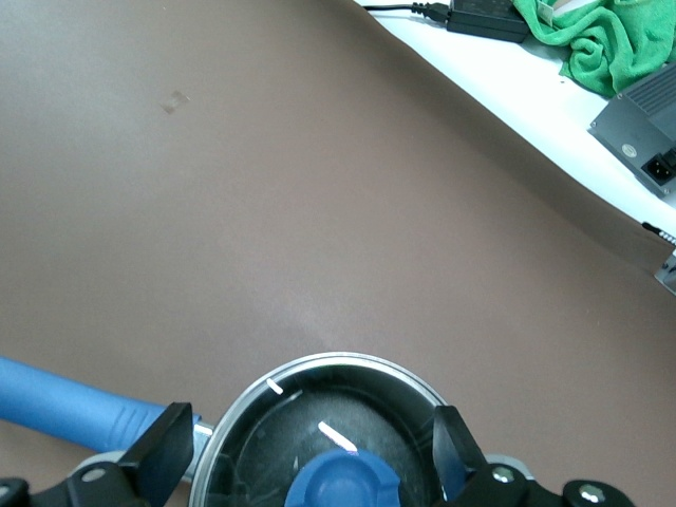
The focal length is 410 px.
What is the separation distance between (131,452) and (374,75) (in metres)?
0.487

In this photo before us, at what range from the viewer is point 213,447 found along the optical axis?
0.244 m

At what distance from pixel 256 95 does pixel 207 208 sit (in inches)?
6.21

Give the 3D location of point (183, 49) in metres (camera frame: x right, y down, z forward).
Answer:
(-0.193, -0.255, 0.495)

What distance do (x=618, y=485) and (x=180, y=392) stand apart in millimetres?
370

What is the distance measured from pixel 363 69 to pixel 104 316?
39.8cm

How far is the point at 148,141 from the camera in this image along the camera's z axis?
1.433 ft

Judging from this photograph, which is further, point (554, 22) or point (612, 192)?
point (554, 22)

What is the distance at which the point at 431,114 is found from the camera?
48.2 cm

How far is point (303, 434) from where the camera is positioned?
0.848 feet

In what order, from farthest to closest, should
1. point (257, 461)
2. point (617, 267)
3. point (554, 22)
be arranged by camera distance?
point (554, 22), point (617, 267), point (257, 461)

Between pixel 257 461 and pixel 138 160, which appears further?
pixel 138 160

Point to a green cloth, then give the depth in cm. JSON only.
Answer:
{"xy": [604, 43], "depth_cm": 50.2}

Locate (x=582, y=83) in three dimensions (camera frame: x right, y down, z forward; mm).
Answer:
(313, -226, 527)

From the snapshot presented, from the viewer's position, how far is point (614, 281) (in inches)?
16.07

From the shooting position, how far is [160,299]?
14.51 inches

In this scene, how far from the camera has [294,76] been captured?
1.608 feet

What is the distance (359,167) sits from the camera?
44.3 centimetres
